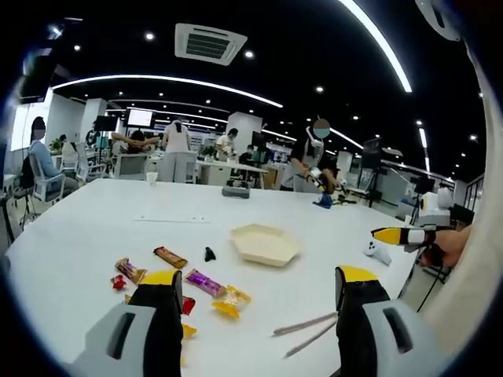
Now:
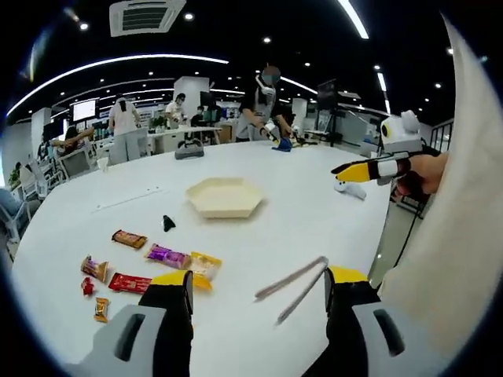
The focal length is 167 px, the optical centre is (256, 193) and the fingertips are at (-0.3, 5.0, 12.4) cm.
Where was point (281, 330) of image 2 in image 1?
[287, 363]
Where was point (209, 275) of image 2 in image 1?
[239, 307]
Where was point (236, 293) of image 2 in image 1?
[259, 327]
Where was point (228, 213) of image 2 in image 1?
[265, 259]
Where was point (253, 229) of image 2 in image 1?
[284, 278]
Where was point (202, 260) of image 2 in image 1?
[236, 294]
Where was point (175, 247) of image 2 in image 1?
[213, 277]
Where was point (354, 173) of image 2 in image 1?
[387, 236]
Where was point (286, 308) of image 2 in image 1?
[295, 346]
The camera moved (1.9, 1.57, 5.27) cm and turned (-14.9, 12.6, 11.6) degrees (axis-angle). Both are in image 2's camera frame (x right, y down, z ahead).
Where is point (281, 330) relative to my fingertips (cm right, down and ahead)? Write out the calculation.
Match in image 1: (287, 363)
Lens distortion: too large to triangulate
Estimated depth ≈ 15.5 cm
Right of the camera ≈ 3.2 cm
Down from the camera ≈ 17.1 cm
From the fingertips = (right, down, depth) - fingertips = (3.2, 17.1, 15.5) - (-0.3, 5.0, 12.4) = (3.5, 12.1, 3.1) cm
Would the fingertips close on that exact spot? no
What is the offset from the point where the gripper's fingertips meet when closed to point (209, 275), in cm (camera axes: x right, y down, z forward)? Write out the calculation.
Match in image 1: (239, 307)
Lens distortion: too large to triangulate
Estimated depth ≈ 22.2 cm
Right of the camera ≈ -7.0 cm
Down from the camera ≈ 12.3 cm
From the fingertips = (right, down, depth) - fingertips = (-7.0, 12.3, 22.2) - (-0.3, 5.0, 12.4) = (-6.7, 7.3, 9.8) cm
Would the fingertips close on that exact spot? no
